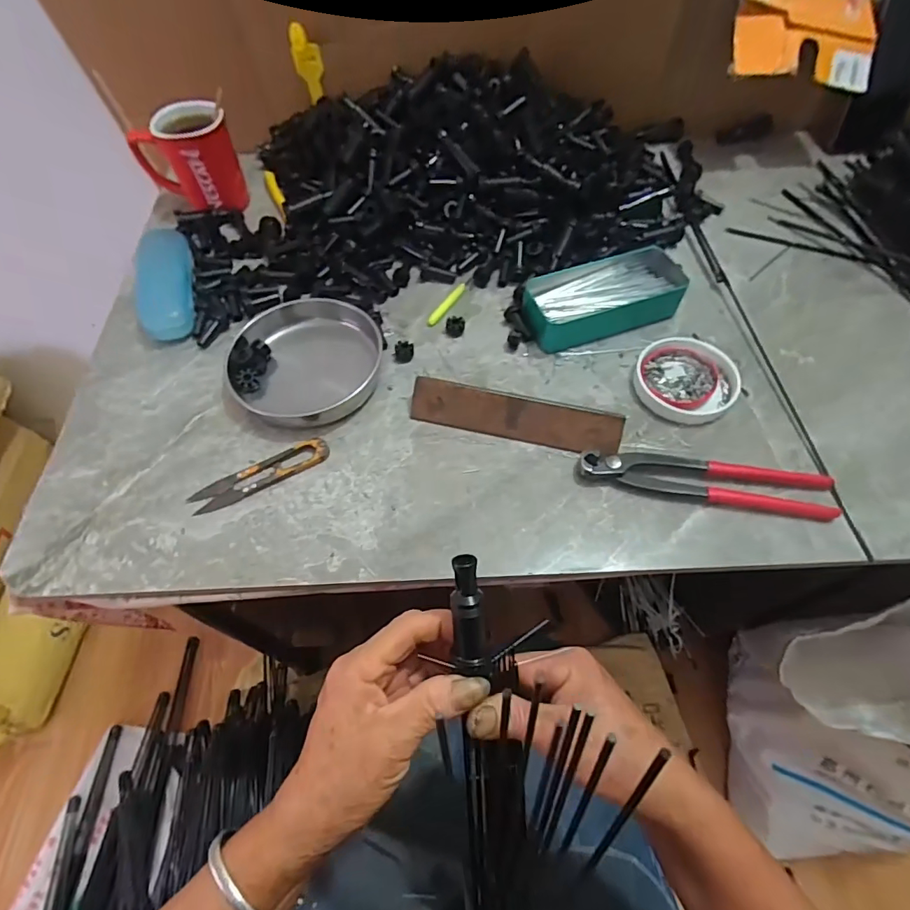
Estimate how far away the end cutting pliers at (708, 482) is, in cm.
39.0
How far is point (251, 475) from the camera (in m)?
0.40
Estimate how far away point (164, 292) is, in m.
0.48
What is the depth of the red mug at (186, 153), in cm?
54.8
